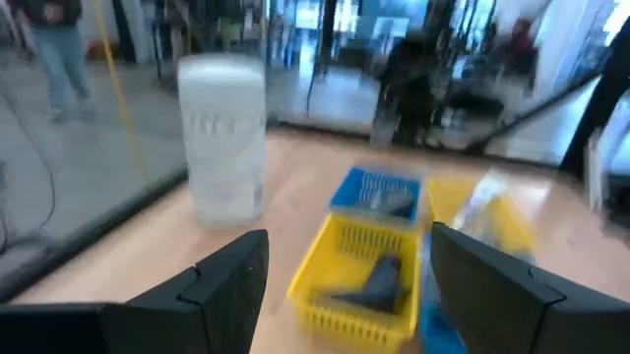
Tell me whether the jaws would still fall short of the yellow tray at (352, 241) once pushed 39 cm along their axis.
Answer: no
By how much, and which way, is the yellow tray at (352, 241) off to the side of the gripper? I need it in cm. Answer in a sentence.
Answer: The side offset from the fingertips to the yellow tray at (352, 241) works out to 3 cm right.
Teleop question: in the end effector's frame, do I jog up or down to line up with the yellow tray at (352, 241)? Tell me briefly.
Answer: Shift down.
